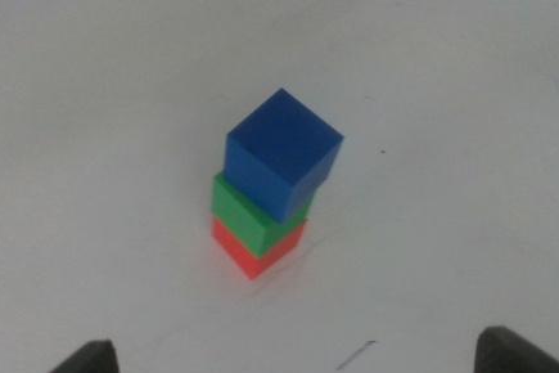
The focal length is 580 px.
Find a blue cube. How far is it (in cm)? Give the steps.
Location: (280, 143)
Edge pixels: (246, 194), (313, 113)
Size in the image = sqrt((313 - 246)**2 + (194 - 113)**2) = 105 px
Actual size ~ 6.6 cm
Depth = focal length * actual size / size in the image = 580 * 6.6 / 105 = 36.5 cm
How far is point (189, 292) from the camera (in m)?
0.451
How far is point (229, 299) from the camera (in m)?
0.453
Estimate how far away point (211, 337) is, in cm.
43.6
